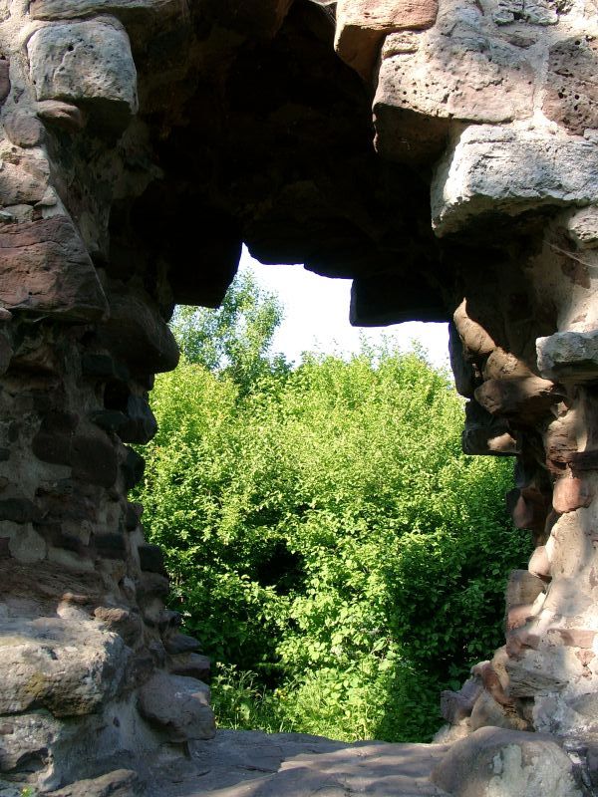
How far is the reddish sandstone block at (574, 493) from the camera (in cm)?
290.0
